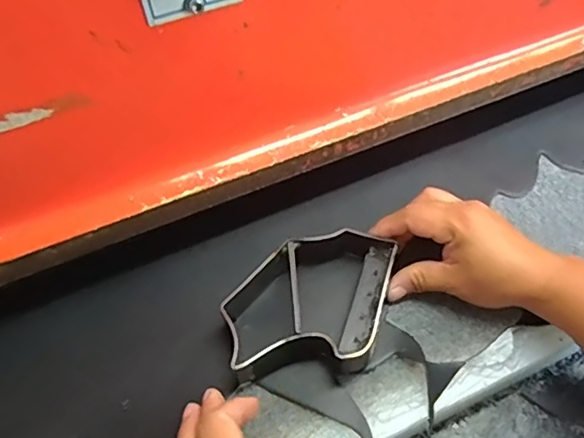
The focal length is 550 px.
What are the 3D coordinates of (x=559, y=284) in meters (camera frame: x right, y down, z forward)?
(0.188, 0.046, 0.369)

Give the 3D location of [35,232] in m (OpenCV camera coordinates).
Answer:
(-0.182, 0.010, 0.404)

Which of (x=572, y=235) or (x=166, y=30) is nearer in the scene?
(x=166, y=30)

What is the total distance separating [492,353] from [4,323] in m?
0.370

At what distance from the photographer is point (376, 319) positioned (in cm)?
39.5

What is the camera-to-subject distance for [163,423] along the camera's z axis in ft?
1.251

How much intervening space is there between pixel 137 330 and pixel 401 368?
201 millimetres

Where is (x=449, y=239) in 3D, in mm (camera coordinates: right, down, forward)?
(117, 15, 396)

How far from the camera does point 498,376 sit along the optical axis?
39.0 cm

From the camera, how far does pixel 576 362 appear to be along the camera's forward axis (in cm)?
42.4

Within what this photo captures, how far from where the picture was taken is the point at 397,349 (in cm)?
40.6

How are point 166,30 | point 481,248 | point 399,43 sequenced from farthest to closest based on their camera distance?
point 399,43
point 481,248
point 166,30

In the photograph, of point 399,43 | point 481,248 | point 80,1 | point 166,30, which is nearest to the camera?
point 80,1

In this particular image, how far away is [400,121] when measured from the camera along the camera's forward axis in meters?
0.467

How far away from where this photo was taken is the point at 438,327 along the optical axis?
1.368 feet

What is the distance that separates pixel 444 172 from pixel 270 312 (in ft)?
0.697

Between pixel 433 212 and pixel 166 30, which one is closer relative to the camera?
pixel 166 30

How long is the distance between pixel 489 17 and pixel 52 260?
0.400 metres

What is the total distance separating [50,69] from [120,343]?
0.654ft

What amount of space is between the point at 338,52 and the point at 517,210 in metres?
0.216

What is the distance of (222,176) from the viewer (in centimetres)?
43.0

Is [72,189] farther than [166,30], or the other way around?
[72,189]

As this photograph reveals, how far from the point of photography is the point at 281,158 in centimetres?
44.0
